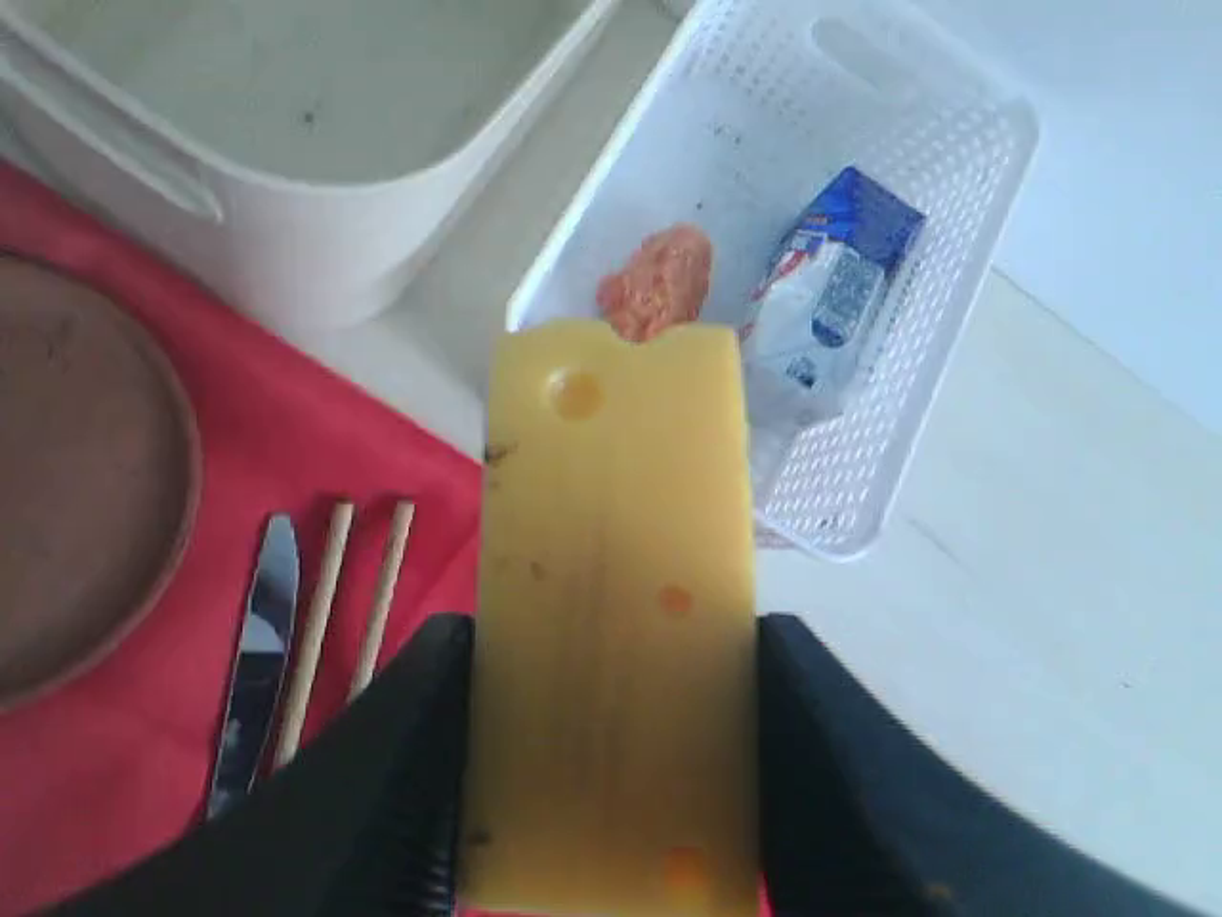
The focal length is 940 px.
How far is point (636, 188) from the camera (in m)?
0.418
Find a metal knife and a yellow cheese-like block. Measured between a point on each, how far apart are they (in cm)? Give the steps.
Metal knife: pixel (264, 644), depth ≈ 33.3 cm
Yellow cheese-like block: pixel (608, 801), depth ≈ 9.8 cm
Gap in the image plane ≈ 12.6 cm
Depth gap = 33.3 - 9.8 = 23.5 cm
Total distance = sqrt(gap in the image plane^2 + depth gap^2) = sqrt(12.6^2 + 23.5^2) = 26.7 cm
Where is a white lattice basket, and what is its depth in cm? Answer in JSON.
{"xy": [770, 94], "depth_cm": 43.8}
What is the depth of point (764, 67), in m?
0.428
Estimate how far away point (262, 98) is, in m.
0.376
